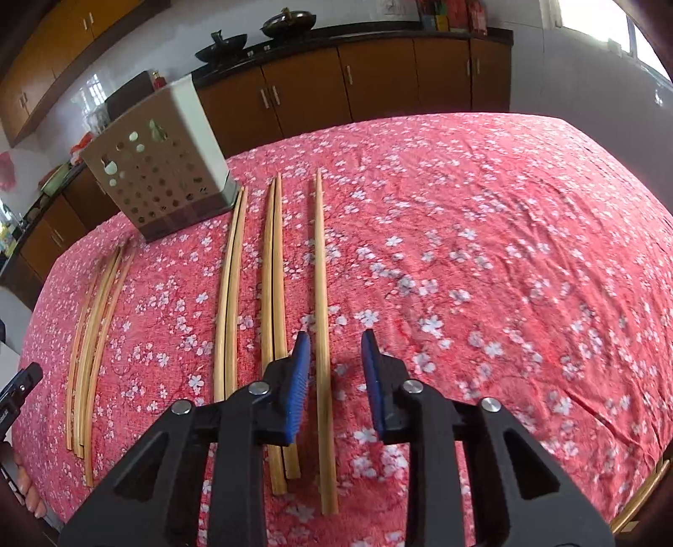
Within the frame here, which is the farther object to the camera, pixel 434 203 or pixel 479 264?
pixel 434 203

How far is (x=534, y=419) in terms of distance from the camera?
0.09 metres

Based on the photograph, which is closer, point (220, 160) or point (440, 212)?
point (440, 212)

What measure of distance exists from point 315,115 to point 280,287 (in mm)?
1301

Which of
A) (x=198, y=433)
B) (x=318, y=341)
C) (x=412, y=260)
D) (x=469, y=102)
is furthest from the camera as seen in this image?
(x=469, y=102)

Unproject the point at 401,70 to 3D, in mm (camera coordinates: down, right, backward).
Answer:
(-1065, 346, -1029)

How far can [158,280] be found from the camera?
0.20 metres

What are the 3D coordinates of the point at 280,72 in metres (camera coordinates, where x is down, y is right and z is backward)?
(-0.958, -0.265, -0.944)

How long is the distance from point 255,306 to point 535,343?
6.84 inches

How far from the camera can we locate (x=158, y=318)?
17.2cm

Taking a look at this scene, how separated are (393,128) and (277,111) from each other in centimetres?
107.8

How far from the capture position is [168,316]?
172 millimetres

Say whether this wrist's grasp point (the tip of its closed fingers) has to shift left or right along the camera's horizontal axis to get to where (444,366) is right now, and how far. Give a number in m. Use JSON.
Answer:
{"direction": "right", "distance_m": 0.054}

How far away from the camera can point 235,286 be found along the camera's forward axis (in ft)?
0.56

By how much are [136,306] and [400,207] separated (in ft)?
0.82

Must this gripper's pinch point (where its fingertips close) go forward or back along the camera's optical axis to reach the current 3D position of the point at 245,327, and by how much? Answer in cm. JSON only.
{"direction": "forward", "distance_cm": 2.6}

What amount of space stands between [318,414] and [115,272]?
0.29 meters

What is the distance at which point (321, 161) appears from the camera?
0.27 m

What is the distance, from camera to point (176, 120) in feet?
0.52

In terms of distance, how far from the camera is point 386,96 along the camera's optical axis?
1144 millimetres

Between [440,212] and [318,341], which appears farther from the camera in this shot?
[440,212]

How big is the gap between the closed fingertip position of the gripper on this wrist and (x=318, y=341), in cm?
1.3

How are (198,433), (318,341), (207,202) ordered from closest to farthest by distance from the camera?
(198,433)
(318,341)
(207,202)

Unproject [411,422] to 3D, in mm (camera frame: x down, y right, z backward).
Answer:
(44, 22, -66)

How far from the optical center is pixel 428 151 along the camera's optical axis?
0.825 ft

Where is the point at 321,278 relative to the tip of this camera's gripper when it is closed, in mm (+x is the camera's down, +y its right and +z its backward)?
(-34, -10, -33)

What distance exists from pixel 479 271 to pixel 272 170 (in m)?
0.24
